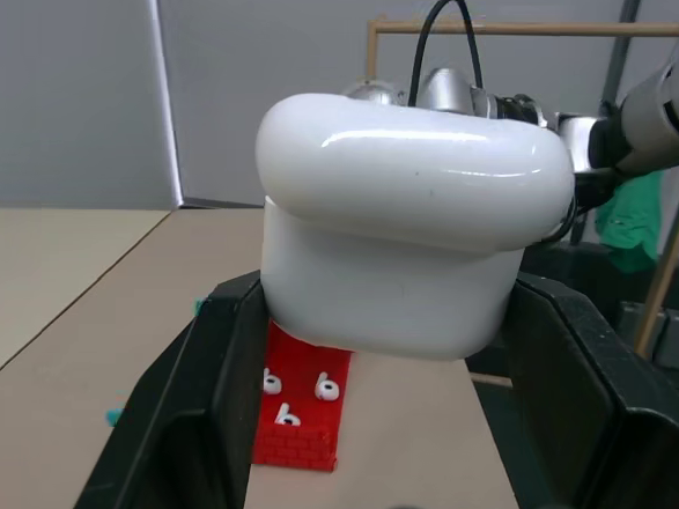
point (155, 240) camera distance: 22.2 inches
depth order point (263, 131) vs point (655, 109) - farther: point (655, 109)
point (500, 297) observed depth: 3.4 inches
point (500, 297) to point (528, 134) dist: 1.2 inches
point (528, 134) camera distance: 2.9 inches
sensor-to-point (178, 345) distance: 2.7 inches
